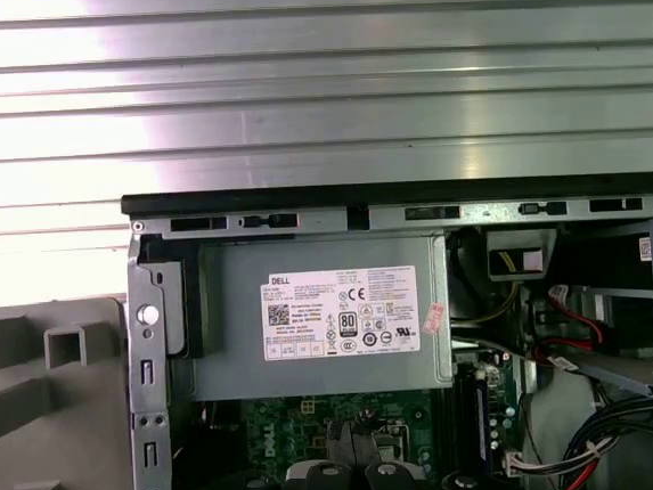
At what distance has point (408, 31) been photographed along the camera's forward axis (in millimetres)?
398

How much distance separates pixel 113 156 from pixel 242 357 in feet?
0.82

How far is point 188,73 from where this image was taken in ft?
1.28

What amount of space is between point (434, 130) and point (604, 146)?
15.1 centimetres

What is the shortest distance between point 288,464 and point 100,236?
245mm

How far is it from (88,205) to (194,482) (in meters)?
0.25

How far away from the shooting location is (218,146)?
0.39 metres

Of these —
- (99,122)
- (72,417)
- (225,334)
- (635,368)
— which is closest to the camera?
(225,334)

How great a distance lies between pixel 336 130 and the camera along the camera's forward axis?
0.39 meters

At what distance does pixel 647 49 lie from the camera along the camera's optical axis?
0.40 metres

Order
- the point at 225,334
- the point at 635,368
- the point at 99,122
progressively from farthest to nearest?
1. the point at 99,122
2. the point at 635,368
3. the point at 225,334

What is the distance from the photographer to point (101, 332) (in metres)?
0.35

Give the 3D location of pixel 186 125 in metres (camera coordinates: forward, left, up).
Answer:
(0.387, 0.120, 0.101)

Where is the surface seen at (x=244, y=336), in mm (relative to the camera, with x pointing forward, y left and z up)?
(222, 41, -45)

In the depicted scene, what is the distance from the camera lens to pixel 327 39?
1.298 feet

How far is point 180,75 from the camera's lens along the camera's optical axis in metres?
0.39

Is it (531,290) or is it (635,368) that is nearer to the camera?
(635,368)

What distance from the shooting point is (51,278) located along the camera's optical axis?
37.5 cm

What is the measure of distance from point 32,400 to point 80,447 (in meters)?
0.06

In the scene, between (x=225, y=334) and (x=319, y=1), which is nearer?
(x=225, y=334)

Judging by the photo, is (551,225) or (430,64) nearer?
(551,225)

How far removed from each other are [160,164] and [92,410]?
0.21 metres

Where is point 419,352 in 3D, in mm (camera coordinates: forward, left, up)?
(224, -47, -54)
